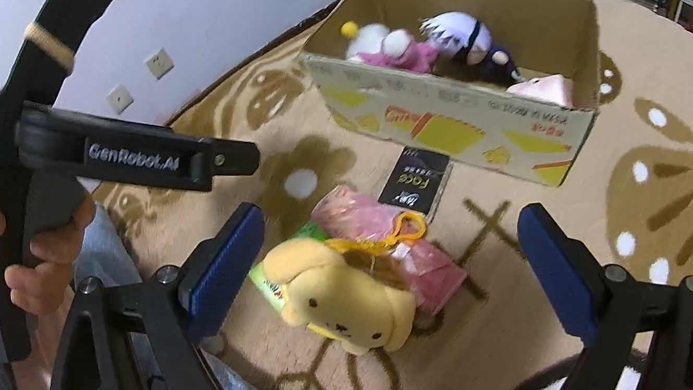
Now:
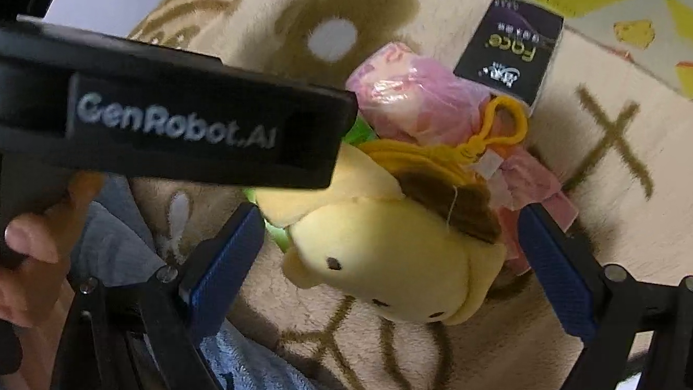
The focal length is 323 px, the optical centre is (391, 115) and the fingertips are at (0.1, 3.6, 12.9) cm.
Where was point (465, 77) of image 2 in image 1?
[385, 203]
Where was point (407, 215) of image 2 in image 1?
[350, 274]
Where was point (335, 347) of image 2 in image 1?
[316, 383]
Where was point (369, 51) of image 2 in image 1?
[325, 192]
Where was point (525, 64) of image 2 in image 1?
[421, 190]
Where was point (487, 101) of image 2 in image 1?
[397, 215]
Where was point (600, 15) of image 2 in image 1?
[471, 150]
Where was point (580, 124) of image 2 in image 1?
[466, 222]
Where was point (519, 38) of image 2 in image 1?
[418, 175]
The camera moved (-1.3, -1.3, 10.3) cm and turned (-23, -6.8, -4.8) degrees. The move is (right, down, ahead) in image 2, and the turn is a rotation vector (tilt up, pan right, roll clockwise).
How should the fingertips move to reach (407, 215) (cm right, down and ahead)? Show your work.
In image 1: (350, 274)
Lens distortion: too large to triangulate
Depth ≈ 9.8 cm
Right of the camera = (x − centre x) × depth / focal length = (407 − 391) × 9.8 / 323 = 0.5 cm
Down from the camera = (y − centre y) × depth / focal length = (215 − 115) × 9.8 / 323 = 3.0 cm
From the fingertips = (right, down, depth) − fingertips = (0.5, 3.0, 9.8) − (0.1, 3.6, 12.9) = (0.4, -0.6, -3.1) cm
Between the fingers? maybe
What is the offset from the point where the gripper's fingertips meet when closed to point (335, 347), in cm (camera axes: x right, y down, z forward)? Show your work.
In image 1: (316, 383)
Lens distortion: too large to triangulate
Depth ≈ 13.4 cm
Right of the camera ≈ -2.9 cm
Down from the camera ≈ 12.1 cm
From the fingertips = (right, down, depth) − fingertips = (-2.9, 12.1, 13.4) − (0.1, 3.6, 12.9) = (-3.0, 8.5, 0.5) cm
Between the fingers? no
